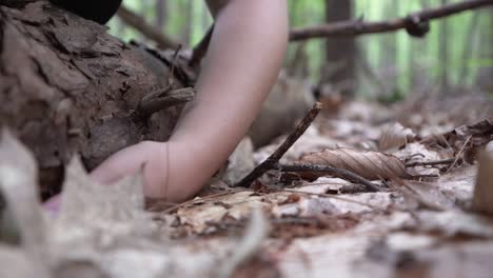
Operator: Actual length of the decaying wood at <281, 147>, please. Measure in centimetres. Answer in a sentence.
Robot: The estimated length of the decaying wood at <281, 147> is 9.8 centimetres.
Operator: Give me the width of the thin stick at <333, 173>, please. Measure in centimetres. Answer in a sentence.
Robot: The breadth of the thin stick at <333, 173> is about 0.6 centimetres.
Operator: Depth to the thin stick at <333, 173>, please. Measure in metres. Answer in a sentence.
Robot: Looking through the camera, the thin stick at <333, 173> is about 0.661 metres away.
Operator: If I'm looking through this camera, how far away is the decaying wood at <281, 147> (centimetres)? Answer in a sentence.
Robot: The decaying wood at <281, 147> is at a depth of 66.3 centimetres.
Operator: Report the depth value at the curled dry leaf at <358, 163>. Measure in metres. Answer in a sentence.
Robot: Relative to the camera, the curled dry leaf at <358, 163> sits at a depth of 0.704 metres.
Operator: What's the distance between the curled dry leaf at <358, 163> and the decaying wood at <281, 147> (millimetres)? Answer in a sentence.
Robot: The straight-line distance between the curled dry leaf at <358, 163> and the decaying wood at <281, 147> is 84 millimetres.
